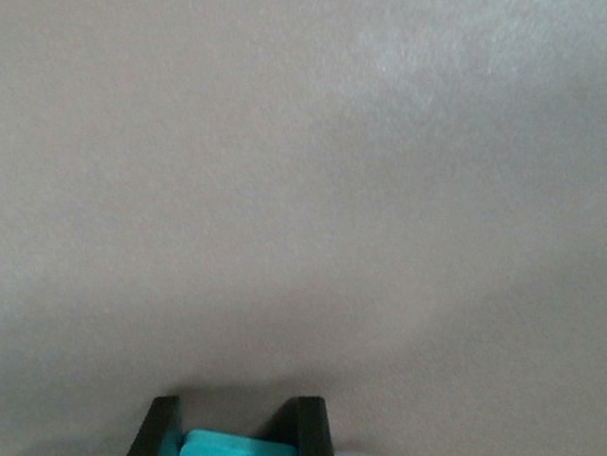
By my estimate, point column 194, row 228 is 160 mm from the camera.
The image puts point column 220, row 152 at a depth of 159 mm.
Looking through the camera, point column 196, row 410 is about 162 mm away.
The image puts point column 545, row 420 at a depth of 166 mm.
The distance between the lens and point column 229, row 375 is 162 mm.
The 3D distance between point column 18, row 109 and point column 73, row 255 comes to 45 mm.
